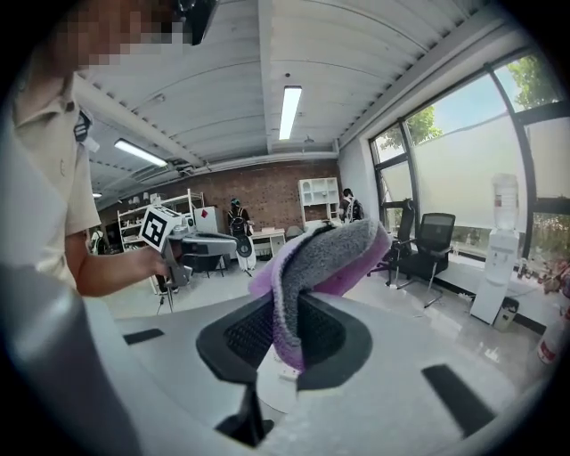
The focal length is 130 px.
Q: distance from camera to point (230, 277)? No need to be exact.
A: 2.7 meters
Q: How much farther from the viewer is point (362, 176) than point (402, 202)? No need to be exact.
A: 0.7 meters
Q: Can you measure point (188, 307) to point (269, 249)? No need to be exact.
A: 2.4 meters
Q: I'd like the distance from the camera to point (286, 116). No need to be exact.
A: 1.7 meters
